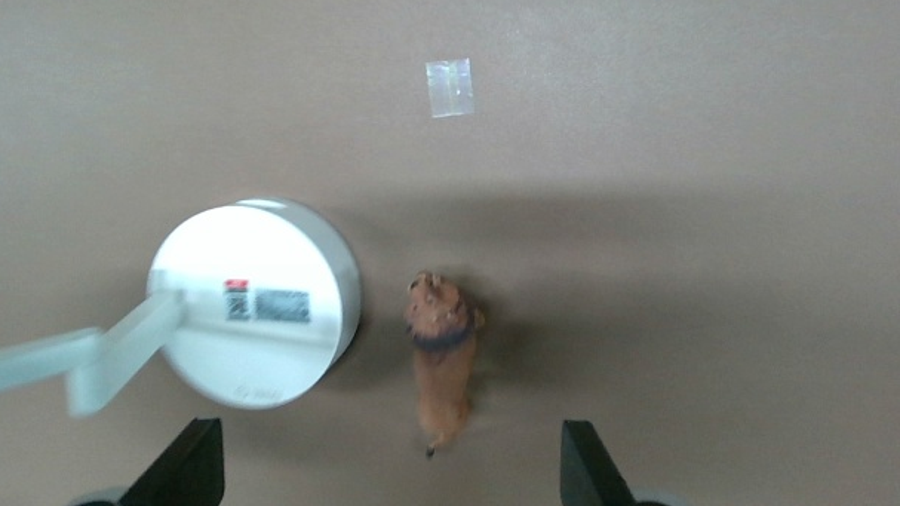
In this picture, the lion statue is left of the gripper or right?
right

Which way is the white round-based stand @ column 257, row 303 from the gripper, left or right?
left

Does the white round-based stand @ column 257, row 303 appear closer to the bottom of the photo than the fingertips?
no

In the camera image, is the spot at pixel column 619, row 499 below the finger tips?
yes

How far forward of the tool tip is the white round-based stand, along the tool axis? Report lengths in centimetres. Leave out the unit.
16.5

